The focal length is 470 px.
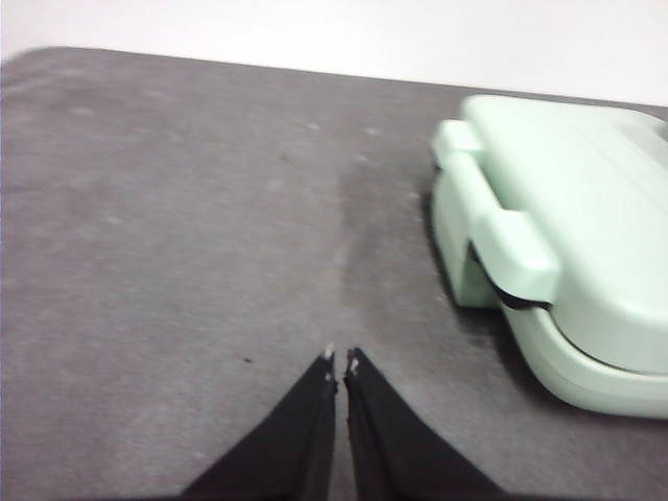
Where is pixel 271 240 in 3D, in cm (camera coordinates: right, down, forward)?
(-5.1, -0.8, 34.8)

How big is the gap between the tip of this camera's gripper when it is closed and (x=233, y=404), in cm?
13.4

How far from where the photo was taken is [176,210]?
0.365 meters

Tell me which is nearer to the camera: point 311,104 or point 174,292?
point 174,292

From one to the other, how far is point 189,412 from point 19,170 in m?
0.286

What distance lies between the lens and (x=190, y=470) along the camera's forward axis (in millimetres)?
208

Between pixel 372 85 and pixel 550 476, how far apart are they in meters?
0.553

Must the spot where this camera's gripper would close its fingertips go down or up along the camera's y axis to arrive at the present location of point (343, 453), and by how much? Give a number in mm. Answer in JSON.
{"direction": "down", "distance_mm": 66}

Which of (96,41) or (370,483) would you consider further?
(96,41)

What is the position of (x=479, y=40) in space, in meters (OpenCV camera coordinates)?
(0.192, -0.294, 0.664)

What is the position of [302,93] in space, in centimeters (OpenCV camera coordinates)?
(-5.0, -20.1, 60.3)

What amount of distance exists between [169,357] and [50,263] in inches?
4.56

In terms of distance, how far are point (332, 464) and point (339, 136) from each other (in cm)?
36.8

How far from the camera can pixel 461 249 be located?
0.283 meters

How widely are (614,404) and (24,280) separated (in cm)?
33.1

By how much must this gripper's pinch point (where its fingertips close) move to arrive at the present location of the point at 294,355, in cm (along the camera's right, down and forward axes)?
(-2.7, 2.9, 14.1)

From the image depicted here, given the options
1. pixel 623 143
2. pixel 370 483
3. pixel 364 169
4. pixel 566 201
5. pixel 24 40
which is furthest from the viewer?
pixel 24 40

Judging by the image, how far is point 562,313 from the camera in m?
0.217

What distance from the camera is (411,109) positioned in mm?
598

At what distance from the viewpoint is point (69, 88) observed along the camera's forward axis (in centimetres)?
53.9

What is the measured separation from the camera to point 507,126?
1.094ft

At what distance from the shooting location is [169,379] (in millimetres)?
243

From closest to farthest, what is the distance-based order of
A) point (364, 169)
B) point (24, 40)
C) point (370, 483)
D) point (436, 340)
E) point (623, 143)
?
point (370, 483) < point (436, 340) < point (623, 143) < point (364, 169) < point (24, 40)

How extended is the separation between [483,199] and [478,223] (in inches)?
0.84

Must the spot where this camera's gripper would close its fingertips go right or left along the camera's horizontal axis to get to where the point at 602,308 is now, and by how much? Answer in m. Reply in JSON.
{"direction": "right", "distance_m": 0.108}

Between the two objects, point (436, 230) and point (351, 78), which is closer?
point (436, 230)

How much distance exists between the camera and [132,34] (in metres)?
0.643
